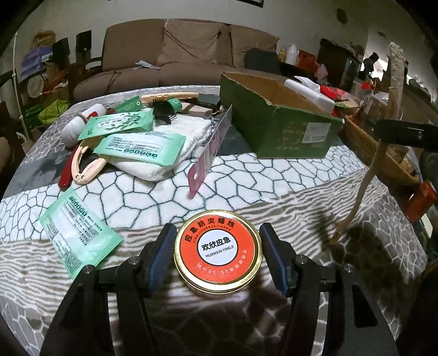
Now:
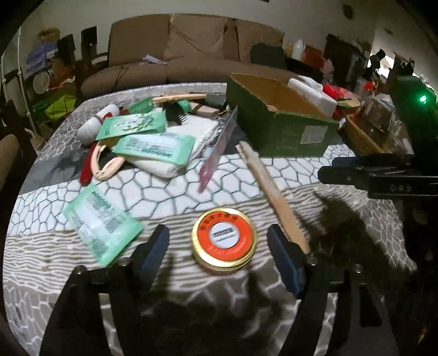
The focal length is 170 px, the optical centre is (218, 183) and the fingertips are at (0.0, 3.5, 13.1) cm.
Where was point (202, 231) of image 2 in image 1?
[187, 242]
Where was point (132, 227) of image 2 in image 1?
[109, 239]
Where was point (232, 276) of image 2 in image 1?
[229, 300]
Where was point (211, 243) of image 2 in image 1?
[200, 259]
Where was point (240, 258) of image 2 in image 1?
[239, 278]
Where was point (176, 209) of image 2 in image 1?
[162, 218]
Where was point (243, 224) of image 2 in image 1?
[242, 231]
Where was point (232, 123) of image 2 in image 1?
[226, 123]
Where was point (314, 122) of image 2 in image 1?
[316, 119]
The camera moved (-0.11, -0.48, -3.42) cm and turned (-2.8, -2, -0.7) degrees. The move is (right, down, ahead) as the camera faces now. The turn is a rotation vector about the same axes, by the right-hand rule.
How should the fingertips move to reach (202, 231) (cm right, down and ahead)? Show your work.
Match in image 1: (187, 242)
Lens distortion: small
Corrected for the turn = (187, 242) rotated by (2.8, 2, 0.7) degrees = (193, 232)
Parallax in x = 193 - 202 = -9 px, too small to triangulate
Depth: about 14.6 cm
Right of the camera = (x - centre x) * depth / focal length = (202 - 218) * 14.6 / 170 = -1.4 cm
Down from the camera = (y - centre y) * depth / focal length = (231 - 183) * 14.6 / 170 = 4.1 cm
From the fingertips = (right, down, depth) - fingertips = (-1.4, 4.1, 14.6) - (0.0, 3.5, 13.1) = (-1.4, 0.6, 1.5) cm
If I closed now, would that point be between the fingertips? maybe
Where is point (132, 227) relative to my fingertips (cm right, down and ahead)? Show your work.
Match in image 1: (109, 239)
Lens distortion: too large to triangulate
Depth: about 16.6 cm
Right of the camera: about -9.6 cm
Down from the camera: about 4.8 cm
From the fingertips = (right, down, depth) - fingertips = (-9.6, 4.8, 16.6) - (0.0, 3.5, 13.1) = (-9.6, 1.3, 3.5) cm
If I closed now, would that point be between the fingertips? no
